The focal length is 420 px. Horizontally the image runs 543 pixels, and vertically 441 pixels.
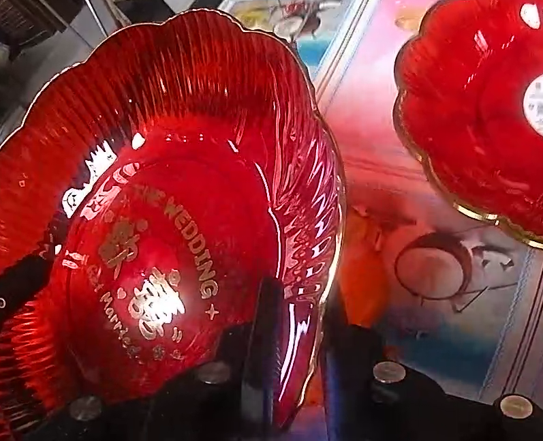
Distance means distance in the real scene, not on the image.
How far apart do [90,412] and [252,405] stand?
0.032 metres

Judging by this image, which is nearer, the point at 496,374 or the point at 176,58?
the point at 496,374

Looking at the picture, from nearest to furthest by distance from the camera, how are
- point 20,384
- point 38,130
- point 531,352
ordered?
point 531,352 < point 20,384 < point 38,130

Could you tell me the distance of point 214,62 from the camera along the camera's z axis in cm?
17.4

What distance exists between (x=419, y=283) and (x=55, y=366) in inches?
6.65

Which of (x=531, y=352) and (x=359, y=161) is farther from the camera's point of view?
(x=359, y=161)

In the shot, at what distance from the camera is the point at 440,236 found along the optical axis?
16.6 cm

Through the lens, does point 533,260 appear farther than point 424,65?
No

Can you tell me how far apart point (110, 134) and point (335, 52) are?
15.8 cm

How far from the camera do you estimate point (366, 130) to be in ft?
0.684

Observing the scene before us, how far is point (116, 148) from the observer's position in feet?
0.662

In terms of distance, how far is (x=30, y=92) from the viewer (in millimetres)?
2814

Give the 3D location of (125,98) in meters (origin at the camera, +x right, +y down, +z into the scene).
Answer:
(-0.073, -0.059, 0.192)

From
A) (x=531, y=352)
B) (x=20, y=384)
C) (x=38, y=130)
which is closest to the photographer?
(x=531, y=352)

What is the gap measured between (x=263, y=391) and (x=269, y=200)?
0.300 feet

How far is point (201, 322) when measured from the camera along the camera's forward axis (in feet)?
0.506

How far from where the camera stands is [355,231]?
0.614 ft

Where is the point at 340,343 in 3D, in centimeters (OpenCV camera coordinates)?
(1.6, 2.8, 9.3)

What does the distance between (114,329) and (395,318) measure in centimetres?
11.9

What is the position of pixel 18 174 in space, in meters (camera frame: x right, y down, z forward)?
(-0.132, -0.021, 0.189)

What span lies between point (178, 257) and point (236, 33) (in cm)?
9.5

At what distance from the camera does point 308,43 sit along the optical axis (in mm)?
281

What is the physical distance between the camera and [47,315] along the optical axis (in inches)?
7.21
